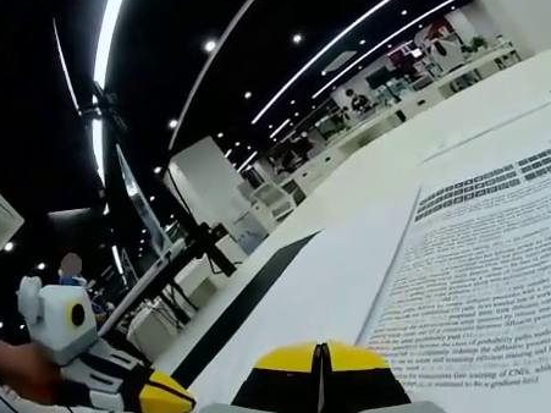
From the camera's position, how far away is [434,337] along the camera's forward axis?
8.4 centimetres

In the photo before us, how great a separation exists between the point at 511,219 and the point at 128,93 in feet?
12.452

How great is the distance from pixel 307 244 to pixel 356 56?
247.49 inches

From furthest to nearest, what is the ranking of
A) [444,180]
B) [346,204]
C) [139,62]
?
[139,62]
[346,204]
[444,180]

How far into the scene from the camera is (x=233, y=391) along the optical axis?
15.7 cm

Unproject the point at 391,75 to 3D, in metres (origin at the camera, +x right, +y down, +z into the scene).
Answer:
(2.339, -2.904, 4.630)

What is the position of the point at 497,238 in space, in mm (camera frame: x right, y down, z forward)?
(117, 14, 99)

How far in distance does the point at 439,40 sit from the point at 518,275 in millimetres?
4688

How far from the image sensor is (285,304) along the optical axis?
9.39 inches

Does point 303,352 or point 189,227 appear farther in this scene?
point 189,227

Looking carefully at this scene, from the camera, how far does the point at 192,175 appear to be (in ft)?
15.126

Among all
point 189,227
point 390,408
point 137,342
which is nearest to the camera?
point 390,408

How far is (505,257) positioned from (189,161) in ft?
16.570

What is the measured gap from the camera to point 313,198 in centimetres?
72.0

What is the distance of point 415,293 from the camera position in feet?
0.387

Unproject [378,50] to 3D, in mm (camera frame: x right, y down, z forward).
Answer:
(2223, -3776, 4963)

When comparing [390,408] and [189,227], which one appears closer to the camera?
[390,408]

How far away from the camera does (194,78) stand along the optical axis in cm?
349.1

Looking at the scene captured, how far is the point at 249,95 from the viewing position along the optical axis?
4.838 meters

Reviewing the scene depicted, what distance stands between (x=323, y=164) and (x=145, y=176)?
2.338 meters

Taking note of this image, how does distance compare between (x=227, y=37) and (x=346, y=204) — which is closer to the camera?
(x=346, y=204)

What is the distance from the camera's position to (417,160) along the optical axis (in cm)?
35.1

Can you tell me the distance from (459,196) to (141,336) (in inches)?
72.27
